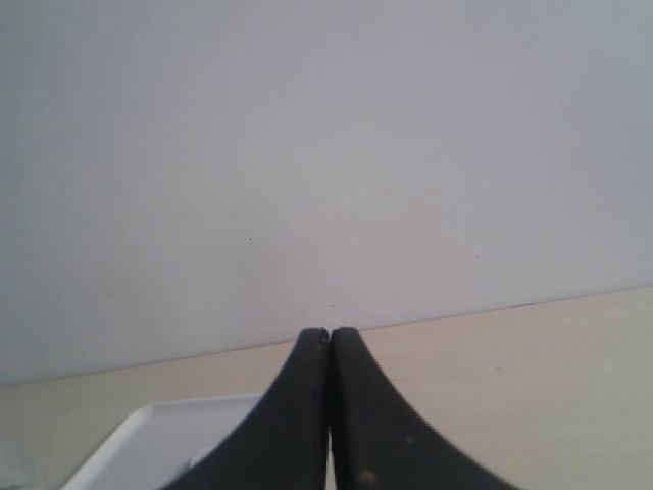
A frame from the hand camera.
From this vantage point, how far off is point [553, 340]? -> 0.575 metres
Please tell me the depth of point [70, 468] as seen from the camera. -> 0.554 metres
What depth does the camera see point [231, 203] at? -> 0.661 metres
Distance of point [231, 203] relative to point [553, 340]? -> 0.423 metres
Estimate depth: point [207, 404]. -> 0.606 metres
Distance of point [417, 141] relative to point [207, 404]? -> 0.406 metres
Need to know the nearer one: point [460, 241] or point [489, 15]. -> point [489, 15]
